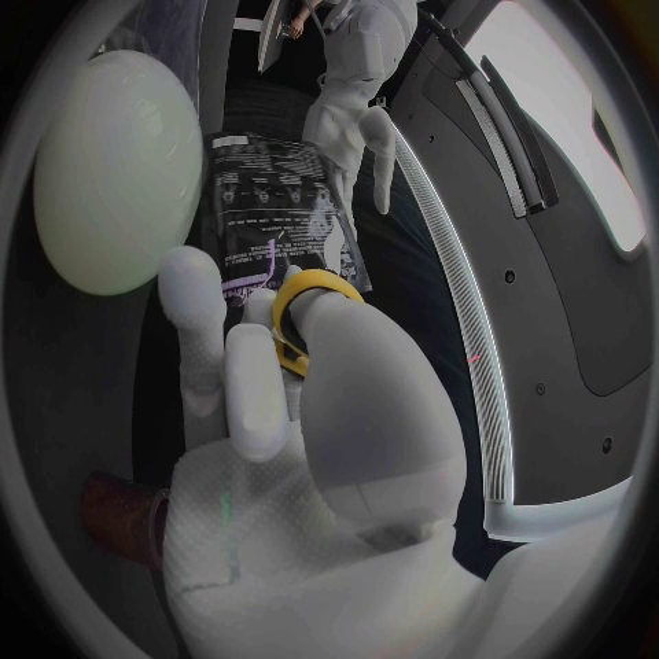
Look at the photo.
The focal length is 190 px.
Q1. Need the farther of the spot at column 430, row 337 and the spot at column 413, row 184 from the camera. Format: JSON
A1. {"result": "spot at column 413, row 184"}

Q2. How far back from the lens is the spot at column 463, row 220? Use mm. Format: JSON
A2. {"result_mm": 1127}

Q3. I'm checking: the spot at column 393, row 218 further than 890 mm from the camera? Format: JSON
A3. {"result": true}

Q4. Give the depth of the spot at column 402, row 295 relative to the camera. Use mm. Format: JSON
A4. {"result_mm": 1039}

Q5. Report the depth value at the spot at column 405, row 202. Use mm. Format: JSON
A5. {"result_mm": 1425}

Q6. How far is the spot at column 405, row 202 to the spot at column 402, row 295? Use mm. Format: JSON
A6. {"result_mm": 888}

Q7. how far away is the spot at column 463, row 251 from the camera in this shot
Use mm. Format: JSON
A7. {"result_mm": 1136}

